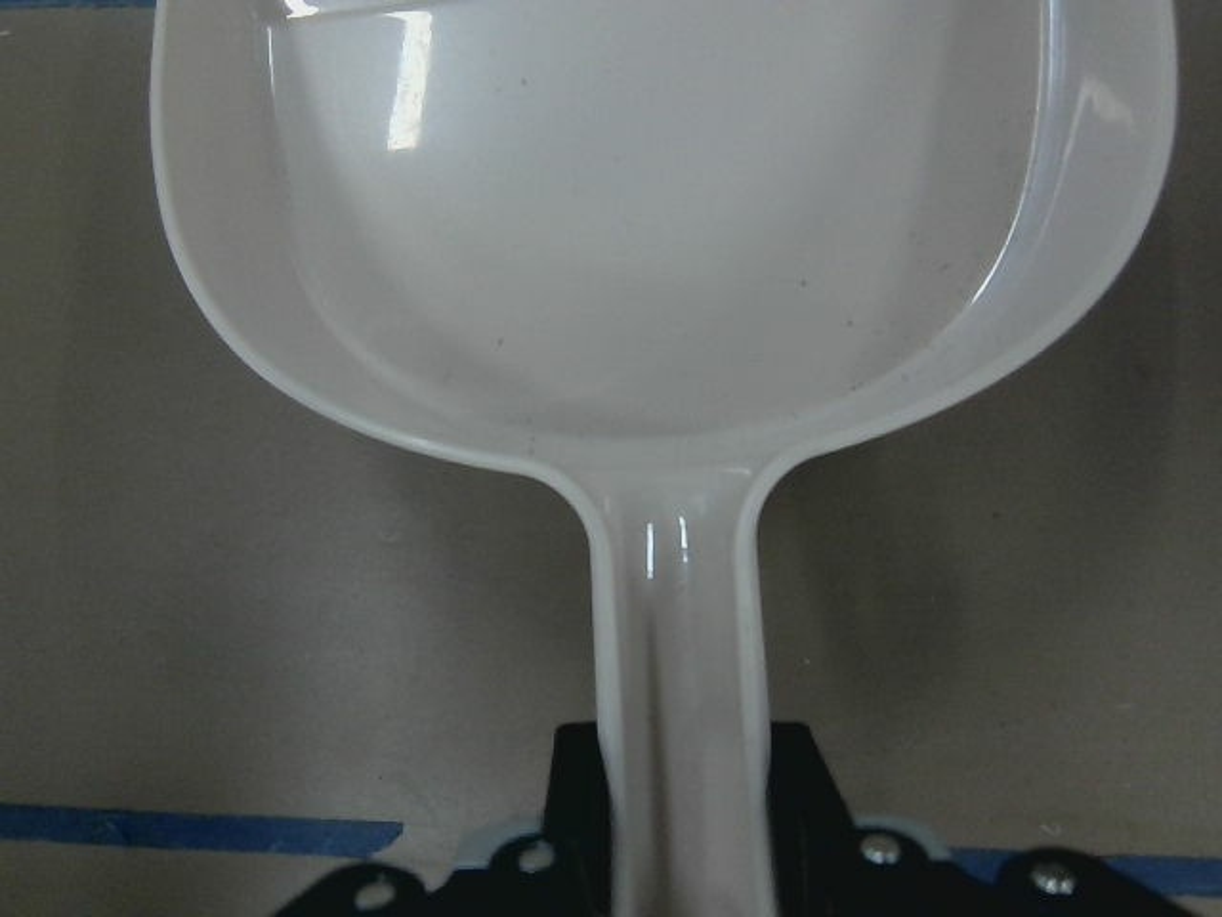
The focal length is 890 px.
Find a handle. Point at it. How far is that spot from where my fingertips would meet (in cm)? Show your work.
Where the fingertips would meet: pixel (680, 778), depth ~ 16.0 cm
Handle: pixel (673, 539), depth ~ 15.8 cm
Forward = object depth - fingertip depth = 15.8 - 16.0 = -0.2 cm
Right of the fingertips ~ -0.1 cm
Down from the fingertips ~ -4.3 cm
Total distance = sqrt(forward**2 + right**2 + down**2) = sqrt((-0.2)**2 + (-0.1)**2 + (-4.3)**2) = 4.3 cm
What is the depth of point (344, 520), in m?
0.246
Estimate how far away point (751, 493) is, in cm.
15.7
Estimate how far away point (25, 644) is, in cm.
25.3
